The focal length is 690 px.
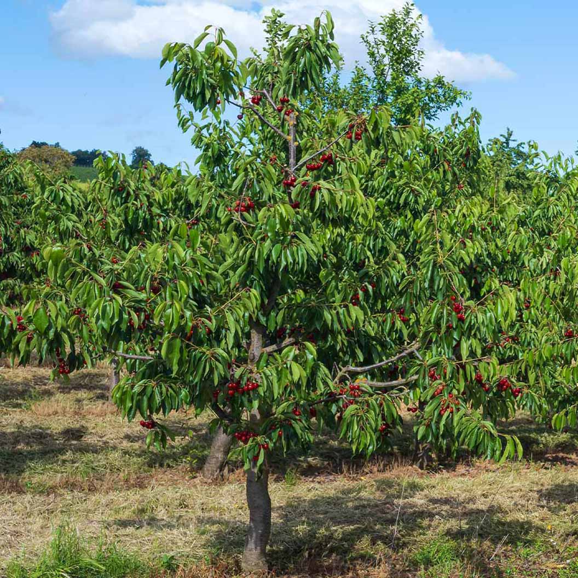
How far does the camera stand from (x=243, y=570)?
7258 millimetres

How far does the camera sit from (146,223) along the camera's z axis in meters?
7.55

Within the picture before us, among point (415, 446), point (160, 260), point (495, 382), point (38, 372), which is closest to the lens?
point (160, 260)

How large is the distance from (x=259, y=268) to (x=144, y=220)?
2.51m

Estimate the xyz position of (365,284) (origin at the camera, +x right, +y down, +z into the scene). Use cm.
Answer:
(70, -4, 633)

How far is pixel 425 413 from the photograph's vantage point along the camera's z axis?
5.87 meters

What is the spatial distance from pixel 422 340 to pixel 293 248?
5.80 feet

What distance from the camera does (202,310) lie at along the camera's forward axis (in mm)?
5375

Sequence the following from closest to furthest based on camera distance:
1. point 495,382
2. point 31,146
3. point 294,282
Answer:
1. point 294,282
2. point 495,382
3. point 31,146

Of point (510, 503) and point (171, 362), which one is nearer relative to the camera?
point (171, 362)

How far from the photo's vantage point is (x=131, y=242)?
792 cm

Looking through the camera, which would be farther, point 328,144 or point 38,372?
point 38,372

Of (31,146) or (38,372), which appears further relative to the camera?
(31,146)

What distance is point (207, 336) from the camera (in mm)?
5574

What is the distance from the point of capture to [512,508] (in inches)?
391

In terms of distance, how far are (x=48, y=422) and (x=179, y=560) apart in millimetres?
8309

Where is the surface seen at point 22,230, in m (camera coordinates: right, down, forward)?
(-5.65, -1.24, 14.67)

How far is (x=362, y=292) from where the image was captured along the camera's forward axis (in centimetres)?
630

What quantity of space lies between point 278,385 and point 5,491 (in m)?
6.53

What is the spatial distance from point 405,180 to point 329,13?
4538 mm

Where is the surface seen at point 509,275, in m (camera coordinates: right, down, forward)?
(3.17, -0.20, 9.93)

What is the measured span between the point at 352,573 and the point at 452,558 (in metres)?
1.24

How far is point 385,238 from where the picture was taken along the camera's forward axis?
7.78 metres
